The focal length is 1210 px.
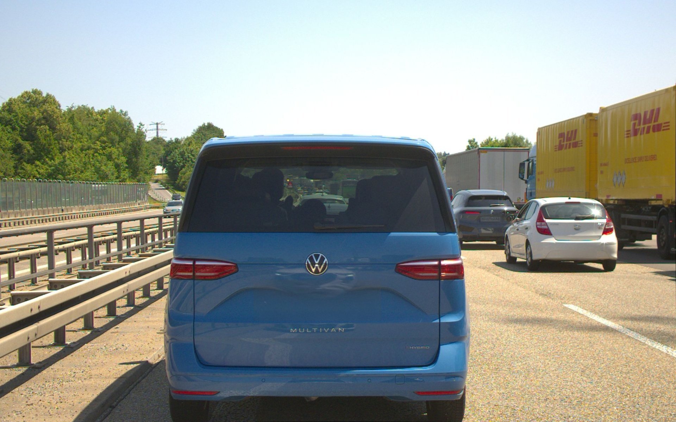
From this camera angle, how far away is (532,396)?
905cm

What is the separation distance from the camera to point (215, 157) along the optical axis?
23.6 ft

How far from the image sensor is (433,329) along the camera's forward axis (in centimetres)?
708

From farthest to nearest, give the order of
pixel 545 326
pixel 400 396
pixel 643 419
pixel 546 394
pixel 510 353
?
pixel 545 326
pixel 510 353
pixel 546 394
pixel 643 419
pixel 400 396

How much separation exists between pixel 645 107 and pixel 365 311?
2517 centimetres

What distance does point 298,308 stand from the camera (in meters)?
7.04

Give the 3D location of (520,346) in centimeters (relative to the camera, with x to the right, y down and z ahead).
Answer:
(186, 141, 1220)

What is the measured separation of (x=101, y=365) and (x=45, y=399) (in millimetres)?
1553

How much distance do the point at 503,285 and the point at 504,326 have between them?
642 cm

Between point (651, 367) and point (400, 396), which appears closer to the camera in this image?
point (400, 396)

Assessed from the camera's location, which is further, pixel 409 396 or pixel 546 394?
pixel 546 394

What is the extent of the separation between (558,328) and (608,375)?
374 cm

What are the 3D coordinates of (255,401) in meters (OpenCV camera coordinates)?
(-0.46, 1.12, 6.96)

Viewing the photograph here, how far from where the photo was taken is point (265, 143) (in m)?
7.86

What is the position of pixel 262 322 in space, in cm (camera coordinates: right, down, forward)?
(-43, 67, 706)

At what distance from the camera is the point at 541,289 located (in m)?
19.5

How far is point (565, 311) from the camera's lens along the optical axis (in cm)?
1570

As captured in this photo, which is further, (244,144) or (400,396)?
(244,144)

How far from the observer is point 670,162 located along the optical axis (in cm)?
2842

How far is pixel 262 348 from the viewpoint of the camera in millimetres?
7015

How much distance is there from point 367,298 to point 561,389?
9.49ft

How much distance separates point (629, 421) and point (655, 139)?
74.2 ft

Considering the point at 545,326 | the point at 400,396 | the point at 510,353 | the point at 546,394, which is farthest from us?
the point at 545,326
